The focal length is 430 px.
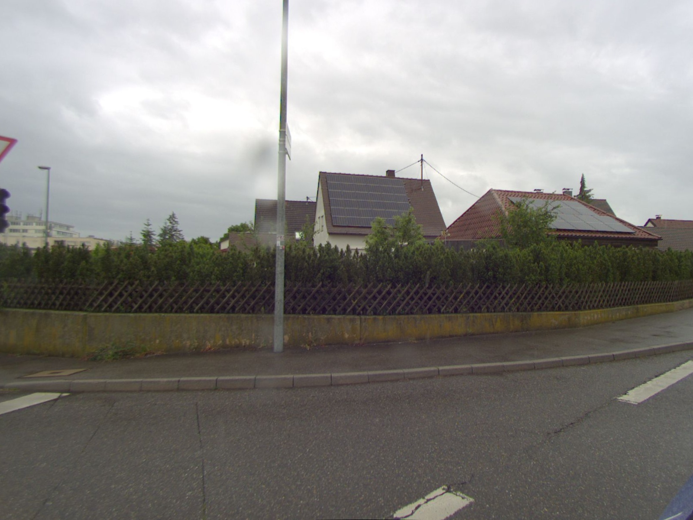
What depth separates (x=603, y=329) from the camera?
345 inches

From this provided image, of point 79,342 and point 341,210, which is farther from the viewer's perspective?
point 341,210

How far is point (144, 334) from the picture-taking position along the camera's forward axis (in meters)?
7.95

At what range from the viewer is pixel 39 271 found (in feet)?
29.4

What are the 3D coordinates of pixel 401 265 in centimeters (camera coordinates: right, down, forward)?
(108, 9, 827)

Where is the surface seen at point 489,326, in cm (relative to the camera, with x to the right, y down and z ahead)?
(285, 128, 844)

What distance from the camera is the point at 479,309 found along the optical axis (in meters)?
8.92

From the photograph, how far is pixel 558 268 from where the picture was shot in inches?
355

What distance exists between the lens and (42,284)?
8521mm

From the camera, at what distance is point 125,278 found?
809 cm

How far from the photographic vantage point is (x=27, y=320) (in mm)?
8550

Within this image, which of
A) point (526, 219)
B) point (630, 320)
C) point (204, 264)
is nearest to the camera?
point (204, 264)

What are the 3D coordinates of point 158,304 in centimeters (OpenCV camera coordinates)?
(-341, 78, 801)

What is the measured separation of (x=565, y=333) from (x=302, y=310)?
536cm

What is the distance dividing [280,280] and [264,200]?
4761cm

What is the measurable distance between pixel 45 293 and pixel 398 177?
29.2m

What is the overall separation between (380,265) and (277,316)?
2.12 metres

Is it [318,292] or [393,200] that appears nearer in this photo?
[318,292]

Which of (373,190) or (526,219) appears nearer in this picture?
(526,219)

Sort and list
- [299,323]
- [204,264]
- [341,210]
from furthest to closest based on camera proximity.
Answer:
[341,210] → [204,264] → [299,323]

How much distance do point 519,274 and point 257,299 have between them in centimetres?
543

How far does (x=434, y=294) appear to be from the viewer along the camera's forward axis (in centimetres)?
822

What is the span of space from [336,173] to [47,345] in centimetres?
2715
